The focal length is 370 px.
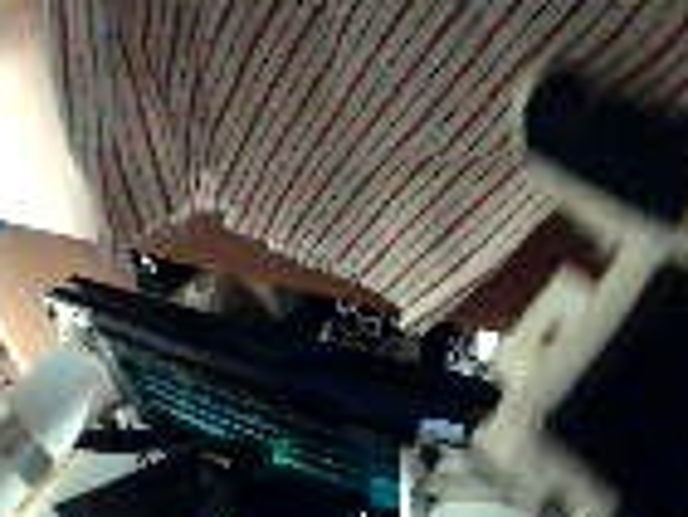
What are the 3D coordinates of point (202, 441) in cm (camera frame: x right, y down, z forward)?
(-16.6, 20.2, 37.9)

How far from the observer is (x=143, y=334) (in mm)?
310

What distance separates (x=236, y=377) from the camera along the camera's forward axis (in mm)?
272

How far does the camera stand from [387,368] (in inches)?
9.38

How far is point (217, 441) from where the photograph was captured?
1.169ft

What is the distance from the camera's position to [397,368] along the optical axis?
237 mm

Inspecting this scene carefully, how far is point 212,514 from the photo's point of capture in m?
0.28

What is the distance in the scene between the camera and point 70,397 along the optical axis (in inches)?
13.18

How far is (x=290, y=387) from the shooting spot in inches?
9.66

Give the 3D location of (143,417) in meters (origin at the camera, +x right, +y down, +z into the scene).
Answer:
(-0.259, 0.191, 0.415)

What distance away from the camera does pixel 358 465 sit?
257 millimetres

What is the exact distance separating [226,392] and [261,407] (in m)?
0.04

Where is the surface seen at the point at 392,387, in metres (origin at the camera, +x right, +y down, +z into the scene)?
(0.030, 0.081, 0.220)
